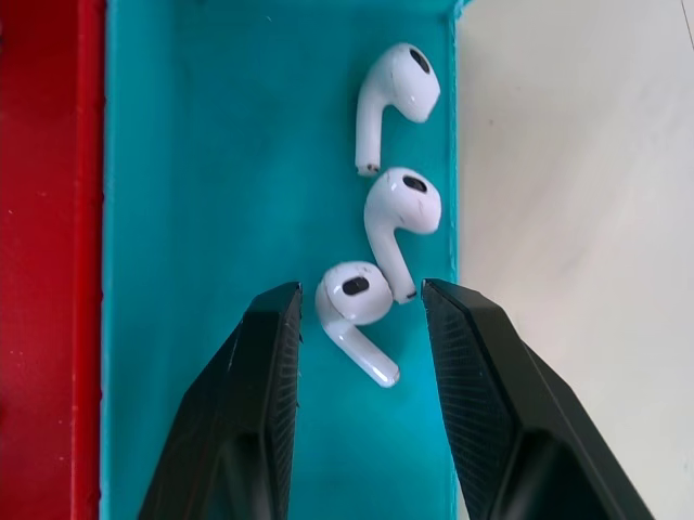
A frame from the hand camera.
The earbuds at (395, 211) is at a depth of 11.3 cm.
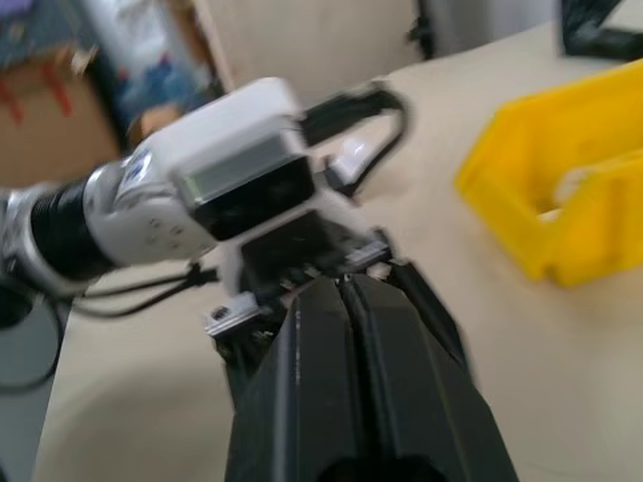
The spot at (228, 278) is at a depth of 20.8 cm.
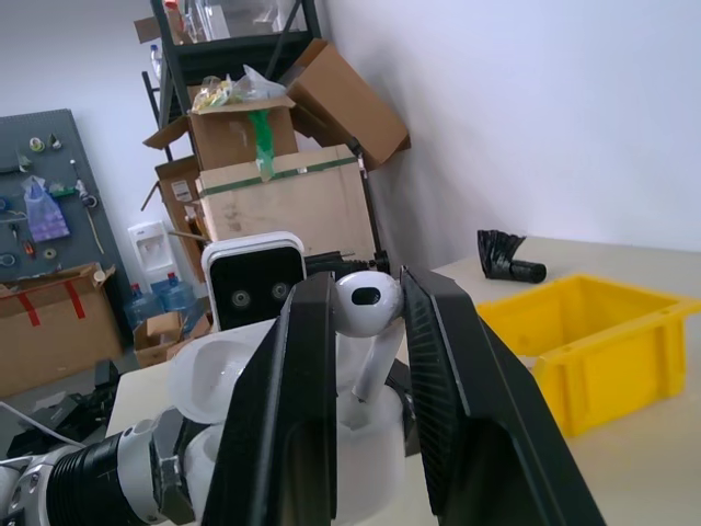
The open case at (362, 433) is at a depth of 10.4 cm.
